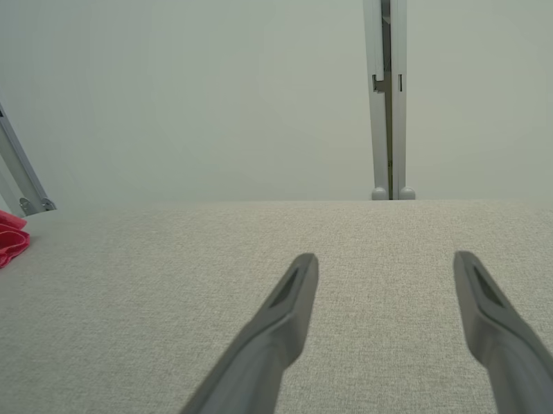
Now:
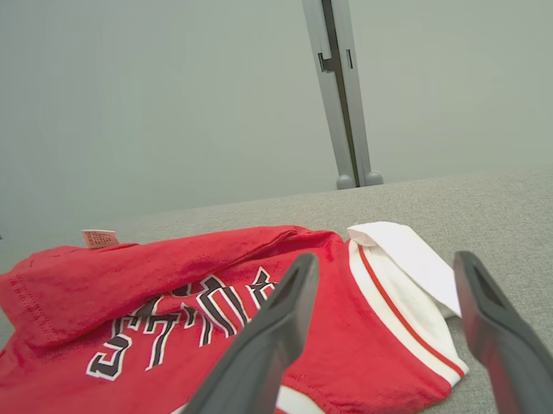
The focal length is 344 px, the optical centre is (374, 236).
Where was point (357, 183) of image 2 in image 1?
[390, 196]
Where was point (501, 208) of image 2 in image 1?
[532, 233]
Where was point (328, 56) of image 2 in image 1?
[380, 78]
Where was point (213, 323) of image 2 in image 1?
hidden
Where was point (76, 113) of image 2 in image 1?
[145, 104]
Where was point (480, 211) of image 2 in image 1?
[513, 233]
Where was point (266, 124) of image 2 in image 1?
[315, 133]
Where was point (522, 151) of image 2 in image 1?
[551, 185]
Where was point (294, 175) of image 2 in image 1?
[333, 182]
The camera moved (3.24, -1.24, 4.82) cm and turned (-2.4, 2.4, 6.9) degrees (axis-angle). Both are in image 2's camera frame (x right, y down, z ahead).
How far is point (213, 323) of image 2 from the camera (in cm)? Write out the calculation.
Same point in image 1: hidden, so can't triangulate
Estimated depth ≈ 24.3 cm
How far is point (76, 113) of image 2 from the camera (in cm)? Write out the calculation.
Same point in image 1: (145, 104)
Lens distortion: too large to triangulate
Estimated depth ≈ 73.3 cm
